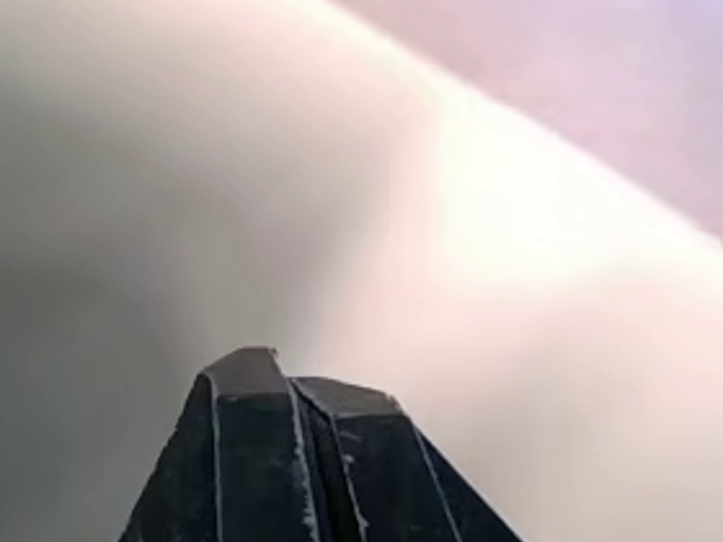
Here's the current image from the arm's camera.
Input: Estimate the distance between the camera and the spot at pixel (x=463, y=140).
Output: 17.4 centimeters
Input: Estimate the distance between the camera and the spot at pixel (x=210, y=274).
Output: 13.5 centimeters
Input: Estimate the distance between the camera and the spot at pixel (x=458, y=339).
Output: 14.6 centimeters
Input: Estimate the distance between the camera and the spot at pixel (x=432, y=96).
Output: 17.7 centimeters
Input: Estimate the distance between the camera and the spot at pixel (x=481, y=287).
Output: 15.4 centimeters
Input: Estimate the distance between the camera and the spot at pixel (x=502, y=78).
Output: 18.8 centimeters
